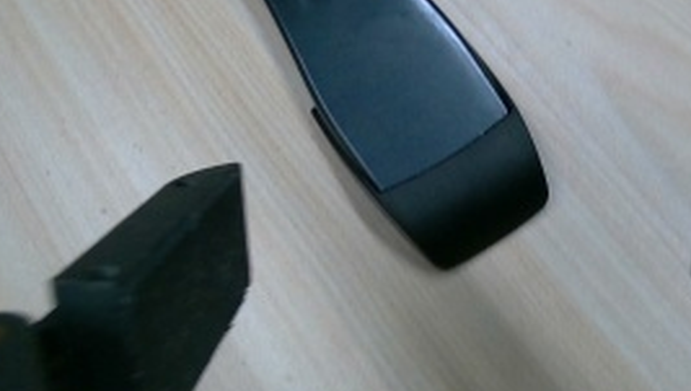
Give the depth of the point at 656,226 relative to the camera.

15.1cm.

Figure out whether the point at 3,203 or the point at 335,389 is nearer the camera.

The point at 335,389.

Which is further into the scene, the point at 371,337 or the point at 138,361?

The point at 371,337.

Depth reading at the point at 71,179?

18.6cm.

How much distance separates the camera from the point at 314,268?

16.6cm.

Any idea how far the point at 371,337 is from the point at 335,389?

1.6cm.

I need the actual distance from the point at 3,203 to the point at 71,179, not the on-screen one.

2.1cm.

